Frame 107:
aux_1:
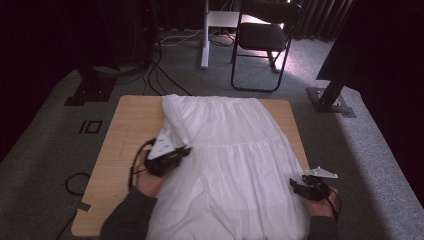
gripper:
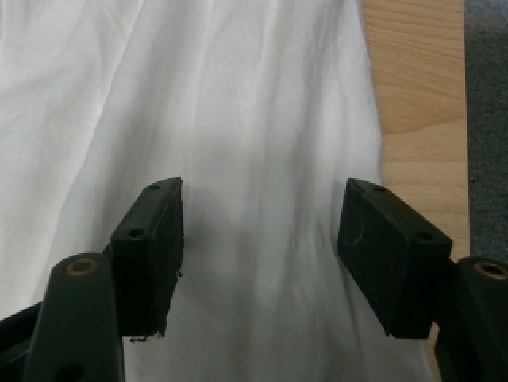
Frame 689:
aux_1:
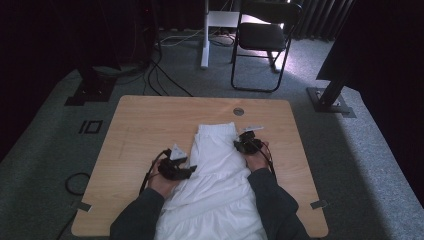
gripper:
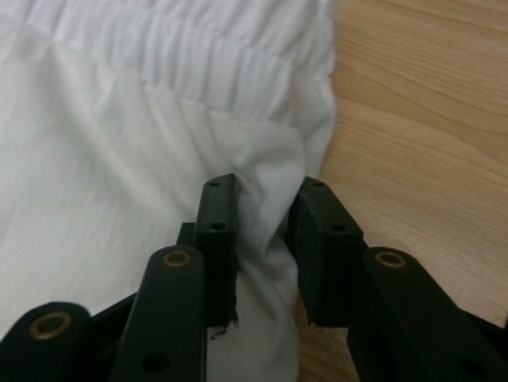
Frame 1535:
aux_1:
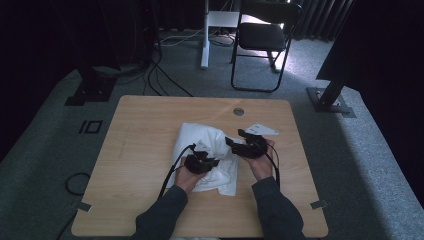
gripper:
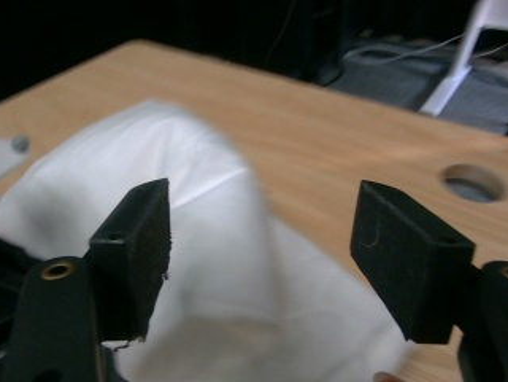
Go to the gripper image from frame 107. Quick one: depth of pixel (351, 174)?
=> Roughly 10.8 cm
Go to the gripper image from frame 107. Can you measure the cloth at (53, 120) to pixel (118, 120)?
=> Roughly 3.6 cm
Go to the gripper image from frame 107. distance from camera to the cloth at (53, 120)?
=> Roughly 12.7 cm
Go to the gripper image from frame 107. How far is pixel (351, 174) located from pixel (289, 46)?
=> Roughly 5.7 cm
